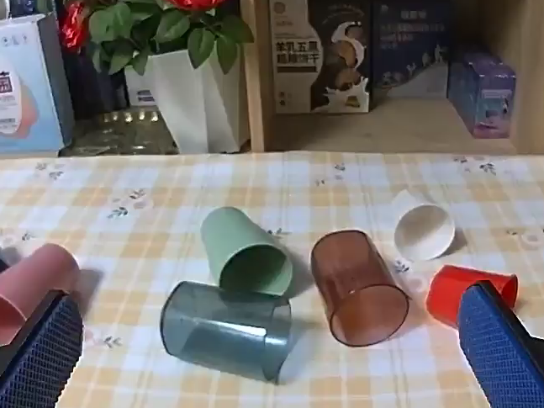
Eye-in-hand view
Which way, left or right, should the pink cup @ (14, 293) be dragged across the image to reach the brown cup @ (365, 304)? right
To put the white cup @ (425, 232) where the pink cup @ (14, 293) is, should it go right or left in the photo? left
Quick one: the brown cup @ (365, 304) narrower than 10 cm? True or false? true
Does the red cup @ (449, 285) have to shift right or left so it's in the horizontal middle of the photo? left
